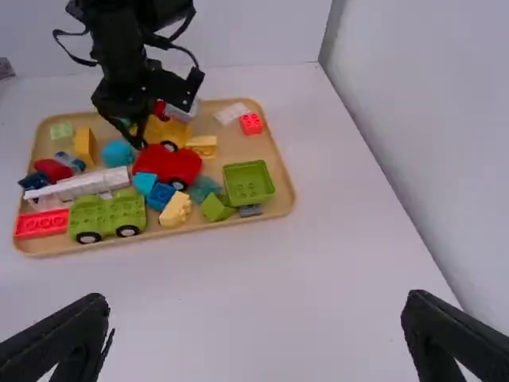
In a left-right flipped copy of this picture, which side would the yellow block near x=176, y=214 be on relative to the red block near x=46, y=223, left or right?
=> Left.
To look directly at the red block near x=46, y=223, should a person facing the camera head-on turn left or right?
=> Right.
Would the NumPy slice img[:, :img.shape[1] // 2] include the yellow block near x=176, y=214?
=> Yes.
